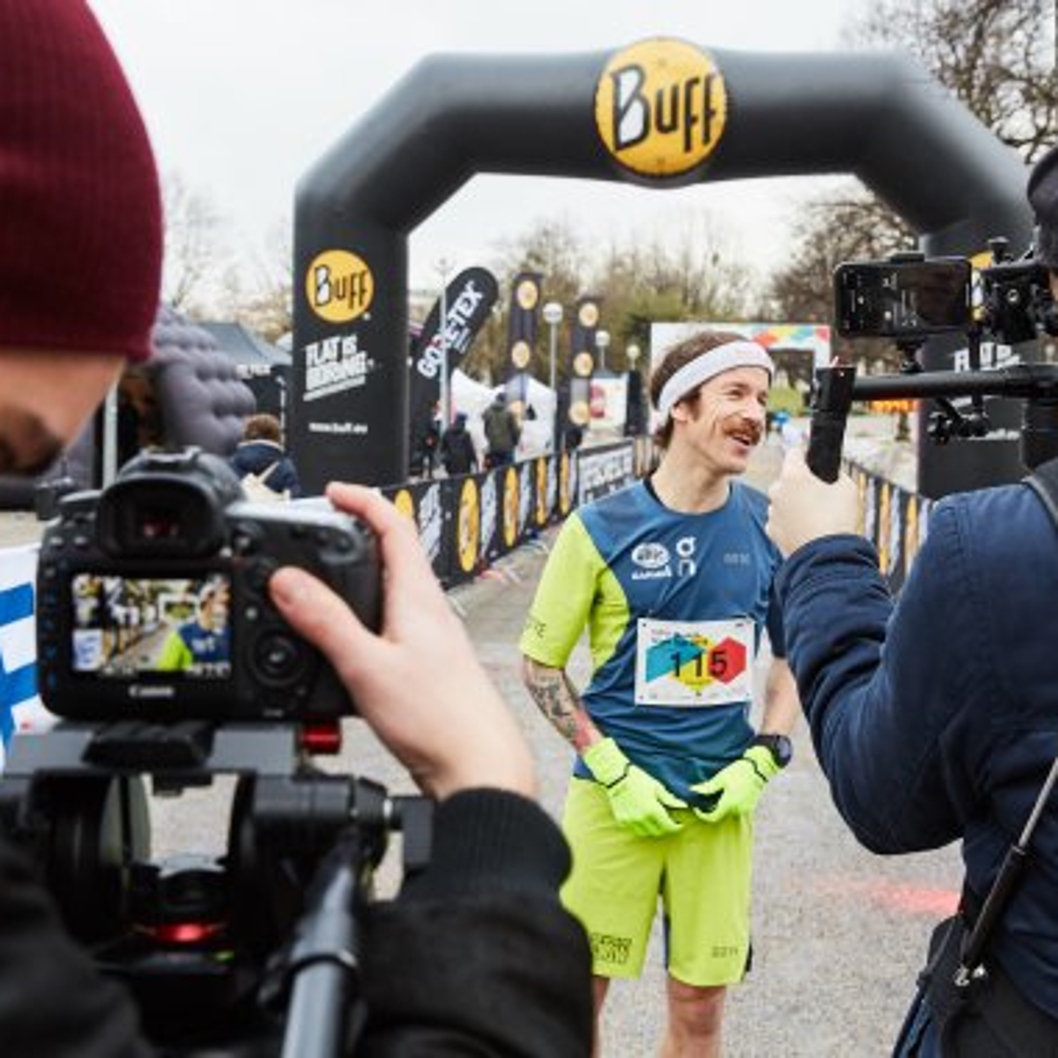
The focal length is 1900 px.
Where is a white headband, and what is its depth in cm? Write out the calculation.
Location: (711, 368)
Endpoints: (661, 393), (761, 346)
Size in pixels = sqrt((761 - 661)**2 + (393 - 346)**2) = 110 px
Physical size ~ 16.5 cm
Distance from the camera = focal length * physical size / size in pixels = 1900 * 16.5 / 110 = 285.0 cm
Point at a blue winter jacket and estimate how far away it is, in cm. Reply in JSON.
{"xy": [1034, 652], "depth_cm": 139.4}
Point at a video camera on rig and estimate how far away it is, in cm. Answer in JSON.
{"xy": [973, 316], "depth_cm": 168.7}
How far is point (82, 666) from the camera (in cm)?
119.7
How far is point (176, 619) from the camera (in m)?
1.197
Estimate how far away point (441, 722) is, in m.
1.121
